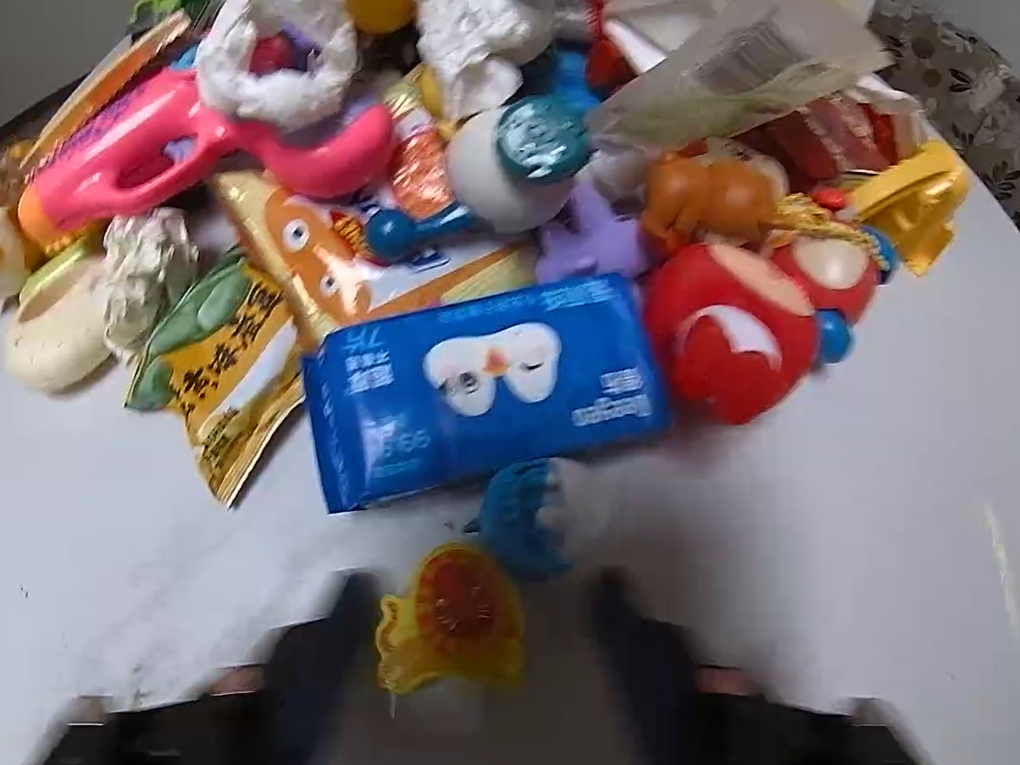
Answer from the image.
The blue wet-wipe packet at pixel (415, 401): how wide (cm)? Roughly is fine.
4 cm
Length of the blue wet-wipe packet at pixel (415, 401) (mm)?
81 mm
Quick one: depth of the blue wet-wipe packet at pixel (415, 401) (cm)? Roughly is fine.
11 cm
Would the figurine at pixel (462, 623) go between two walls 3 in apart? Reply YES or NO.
YES
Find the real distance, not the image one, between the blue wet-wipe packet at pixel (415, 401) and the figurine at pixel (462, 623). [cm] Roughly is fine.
5 cm
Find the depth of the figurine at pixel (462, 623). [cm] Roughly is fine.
10 cm
